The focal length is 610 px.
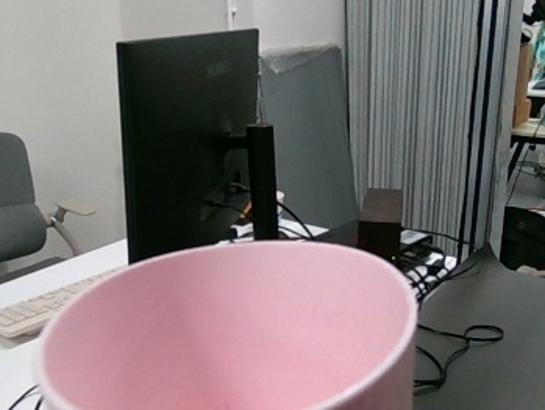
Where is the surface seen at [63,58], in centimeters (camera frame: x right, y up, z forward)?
(-80.9, 56.3, 241.7)

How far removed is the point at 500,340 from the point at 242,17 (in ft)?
5.332

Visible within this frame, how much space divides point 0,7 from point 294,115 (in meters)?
1.108

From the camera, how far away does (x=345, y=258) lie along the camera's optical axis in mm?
135

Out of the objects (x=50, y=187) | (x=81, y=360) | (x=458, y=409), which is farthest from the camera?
(x=50, y=187)

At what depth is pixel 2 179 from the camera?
6.888ft

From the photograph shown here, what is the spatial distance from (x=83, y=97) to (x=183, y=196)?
1.848 metres

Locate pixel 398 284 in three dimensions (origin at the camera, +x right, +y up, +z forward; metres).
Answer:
(0.025, -0.016, 0.118)

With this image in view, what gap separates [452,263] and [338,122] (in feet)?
4.916

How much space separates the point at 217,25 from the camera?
7.490 feet

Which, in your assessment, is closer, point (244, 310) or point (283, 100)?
point (244, 310)

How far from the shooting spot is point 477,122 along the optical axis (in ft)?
3.837

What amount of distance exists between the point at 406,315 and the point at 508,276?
3.718 feet

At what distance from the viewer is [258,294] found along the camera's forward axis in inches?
5.78

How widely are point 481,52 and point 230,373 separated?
1114 millimetres

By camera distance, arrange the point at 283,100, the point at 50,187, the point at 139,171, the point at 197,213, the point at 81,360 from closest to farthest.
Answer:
the point at 81,360 → the point at 139,171 → the point at 197,213 → the point at 283,100 → the point at 50,187

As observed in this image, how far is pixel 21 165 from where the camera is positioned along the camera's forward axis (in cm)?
214.7

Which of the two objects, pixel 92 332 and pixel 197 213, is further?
pixel 197 213

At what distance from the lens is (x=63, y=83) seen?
243.1 cm

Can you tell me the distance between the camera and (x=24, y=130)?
2337 mm

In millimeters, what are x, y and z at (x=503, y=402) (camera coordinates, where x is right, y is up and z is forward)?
(306, -261, 770)

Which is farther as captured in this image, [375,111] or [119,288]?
[375,111]

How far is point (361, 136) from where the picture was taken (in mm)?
2645
